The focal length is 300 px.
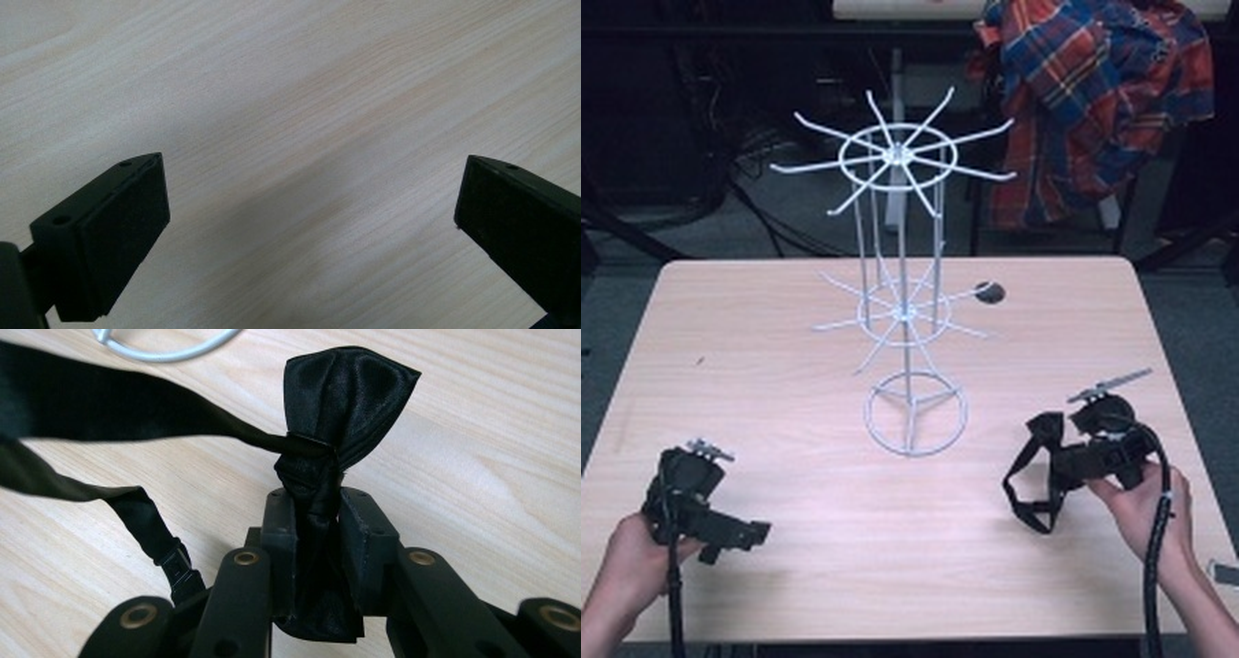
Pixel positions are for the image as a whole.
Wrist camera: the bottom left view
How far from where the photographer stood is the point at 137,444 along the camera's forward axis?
18.7 centimetres

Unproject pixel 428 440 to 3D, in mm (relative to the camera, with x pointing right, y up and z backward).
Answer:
(78, 29, -167)

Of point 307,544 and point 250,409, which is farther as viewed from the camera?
point 250,409

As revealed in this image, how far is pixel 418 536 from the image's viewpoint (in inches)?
6.22

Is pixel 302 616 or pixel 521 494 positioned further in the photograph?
pixel 521 494

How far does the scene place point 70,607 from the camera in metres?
0.172

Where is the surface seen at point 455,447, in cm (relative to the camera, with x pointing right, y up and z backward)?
(9.2, 2.5, -16.4)

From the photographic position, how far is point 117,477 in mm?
184

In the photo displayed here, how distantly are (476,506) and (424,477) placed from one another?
3.0 centimetres

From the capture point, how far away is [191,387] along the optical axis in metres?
0.191

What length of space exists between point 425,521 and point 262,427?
10.7 cm

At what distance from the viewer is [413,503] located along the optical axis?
161 mm

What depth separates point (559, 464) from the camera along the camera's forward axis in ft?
0.514

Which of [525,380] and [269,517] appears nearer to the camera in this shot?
[269,517]

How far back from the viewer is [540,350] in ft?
0.555

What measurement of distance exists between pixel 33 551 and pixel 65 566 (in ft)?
0.080

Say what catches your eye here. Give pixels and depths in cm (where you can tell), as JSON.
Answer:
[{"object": "clasp", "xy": [174, 566], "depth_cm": 13.5}, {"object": "black satin bow tie", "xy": [347, 405]}]

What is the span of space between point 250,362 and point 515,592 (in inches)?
7.73
